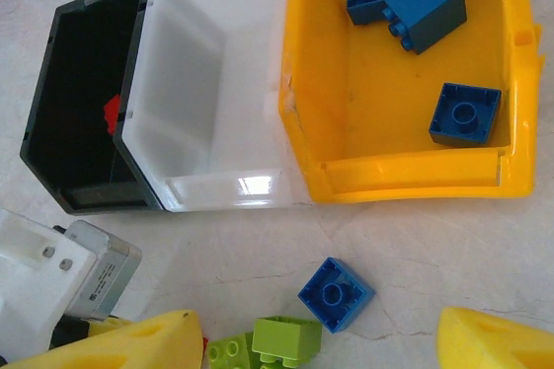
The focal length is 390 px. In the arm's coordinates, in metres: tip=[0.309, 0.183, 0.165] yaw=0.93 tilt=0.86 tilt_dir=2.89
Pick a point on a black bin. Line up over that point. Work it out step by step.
Black bin: pixel (59, 112)
Going straight down, the gripper lands at: (425, 316)
Offset right in the picture ≈ -0.279 m
Offset up in the picture ≈ 0.169 m
Picture right, in the arm's axes = (cos(yaw), sin(yaw)) = (cos(0.93), sin(0.93)) = (0.598, 0.802)
Picture up, in the arm's axes = (-sin(yaw), cos(yaw)) = (-0.802, 0.598)
Move = offset right × picture right + offset up × picture up = -0.279 × (0.598, 0.802) + 0.169 × (-0.802, 0.598) = (-0.302, -0.123) m
Goal = tip + move = (0.309, 0.183) + (-0.302, -0.123) = (0.007, 0.060) m
Distance to move = √((-0.302)² + (-0.123)²) = 0.326 m
Lined up before the move (within 0.02 m)? 0.326 ≥ 0.02, so no
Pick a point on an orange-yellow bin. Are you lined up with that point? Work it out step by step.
Orange-yellow bin: pixel (336, 93)
Going straight down, the gripper lands at: (425, 316)
Offset right in the picture ≈ -0.038 m
Offset up in the picture ≈ 0.141 m
Picture right, in the arm's axes = (cos(yaw), sin(yaw)) = (cos(0.93), sin(0.93)) = (0.598, 0.802)
Picture up, in the arm's axes = (-sin(yaw), cos(yaw)) = (-0.802, 0.598)
Move = offset right × picture right + offset up × picture up = -0.038 × (0.598, 0.802) + 0.141 × (-0.802, 0.598) = (-0.136, 0.054) m
Goal = tip + move = (0.309, 0.183) + (-0.136, 0.054) = (0.173, 0.237) m
Distance to move = √((-0.136)² + 0.054²) = 0.146 m
Lined up (within 0.02 m)? 0.146 ≥ 0.02, so no
